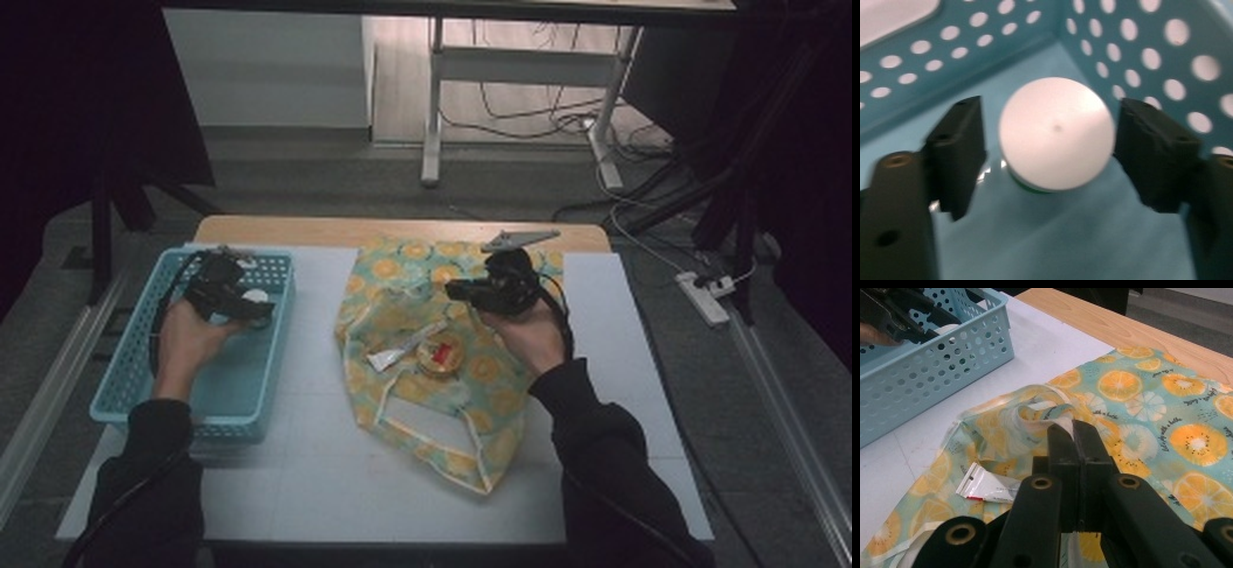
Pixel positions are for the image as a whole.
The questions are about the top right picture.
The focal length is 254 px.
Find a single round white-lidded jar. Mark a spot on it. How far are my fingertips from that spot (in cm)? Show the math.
Where the fingertips would meet: pixel (1045, 129), depth ≈ 10.8 cm
Single round white-lidded jar: pixel (1055, 133), depth ≈ 8.7 cm
Forward = object depth - fingertip depth = 8.7 - 10.8 = -2.1 cm
Right of the fingertips ≈ 0.3 cm
Down from the fingertips ≈ 0.2 cm
Distance = √(forward² + right² + down²) = √((-2.1)² + 0.3² + 0.2²) = 2.1 cm
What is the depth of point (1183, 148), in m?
0.070
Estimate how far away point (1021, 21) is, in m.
0.134
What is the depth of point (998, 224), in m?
0.132
